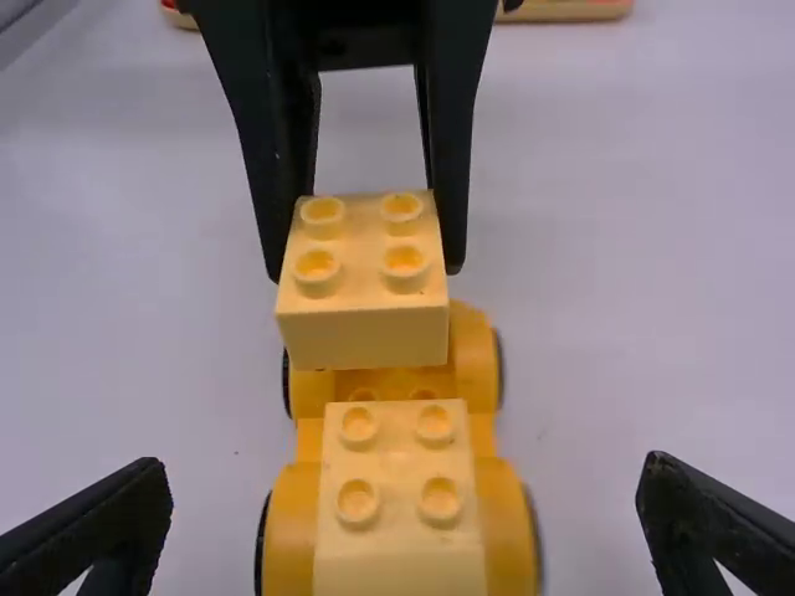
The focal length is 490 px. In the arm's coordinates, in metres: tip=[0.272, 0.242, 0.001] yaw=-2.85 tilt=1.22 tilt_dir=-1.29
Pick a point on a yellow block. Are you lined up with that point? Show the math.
Yellow block: at (363, 337)
Spot straight below the gripper: (402, 487)
Offset right in the picture ≈ -0.008 m
Offset up in the picture ≈ 0.019 m
Picture right, in the arm's axes = (cos(yaw), sin(yaw)) = (cos(-2.85), sin(-2.85)) = (-0.958, -0.287)
Picture up, in the arm's axes = (-sin(yaw), cos(yaw)) = (0.287, -0.958)
Move = offset right × picture right + offset up × picture up = -0.008 × (-0.958, -0.287) + 0.019 × (0.287, -0.958) = (0.013, -0.016) m
Target = tip + move = (0.272, 0.242) + (0.013, -0.016) = (0.285, 0.226) m
Length of the move = √(0.013² + (-0.016)²) = 0.021 m
Lined up (within 0.02 m)? 0.021 ≥ 0.02, so no
